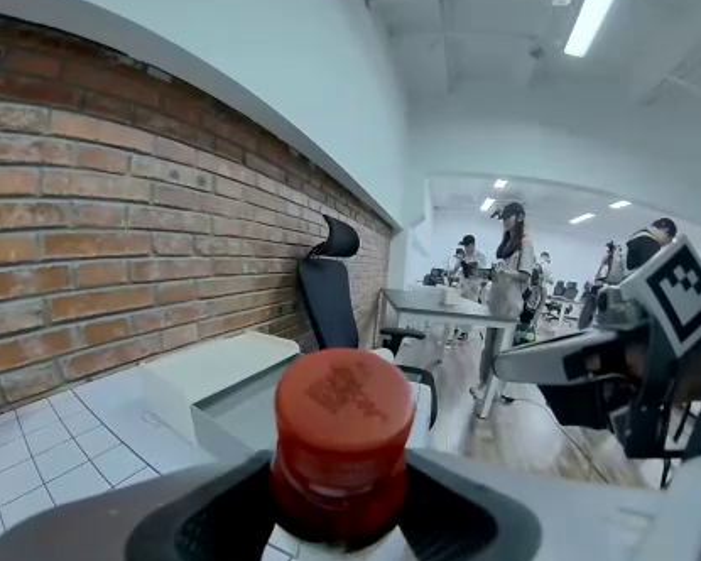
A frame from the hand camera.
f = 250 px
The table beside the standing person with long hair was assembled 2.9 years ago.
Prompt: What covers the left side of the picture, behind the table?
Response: It's a brick wall.

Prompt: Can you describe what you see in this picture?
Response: A gripper holds a red, round-topped object above a white work surface, with a brick wall on the left and several people working in a bright room behind.

Prompt: Say which is more distant from the camera: the point at (x=184, y=144) or the point at (x=343, y=277). Tell me briefly.
Response: The point at (x=343, y=277), I'd say.

Prompt: I want to know how far the small bottle at (x=342, y=423) is from the camera. Tell me briefly.
Response: 4.9 cm or so.

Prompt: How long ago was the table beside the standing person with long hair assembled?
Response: It was assembled 2.9 years ago.

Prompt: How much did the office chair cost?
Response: I can't tell the chair's price from the photo.

Prompt: Which one is more distant from the lens: the point at (x=193, y=193) or the point at (x=254, y=414)? Tell me briefly.
Response: I'd go with the point at (x=193, y=193).

